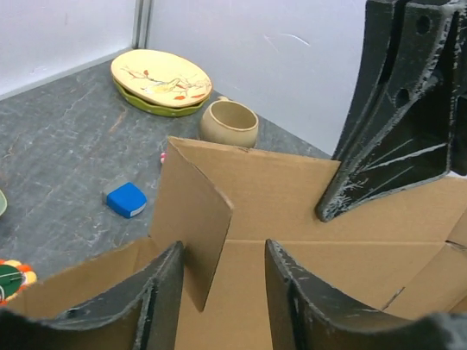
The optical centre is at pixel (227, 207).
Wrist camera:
**In cm, what are the coordinates of the blue eraser in a camera-aligned frame (x forward, y left, z up) whose origin is the gripper's fingertip point?**
(31.6, 13.9, 2.9)

